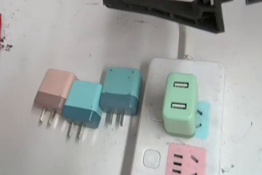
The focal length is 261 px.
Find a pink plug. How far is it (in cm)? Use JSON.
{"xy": [54, 90], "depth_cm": 31.3}
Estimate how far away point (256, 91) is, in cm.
27.4
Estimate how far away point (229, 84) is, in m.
0.285
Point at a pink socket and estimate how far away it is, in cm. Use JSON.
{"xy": [186, 166], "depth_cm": 23.5}
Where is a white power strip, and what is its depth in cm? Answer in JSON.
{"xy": [215, 86], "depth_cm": 25.7}
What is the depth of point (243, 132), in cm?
26.2
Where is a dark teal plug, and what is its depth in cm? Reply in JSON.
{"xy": [120, 94], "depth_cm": 28.6}
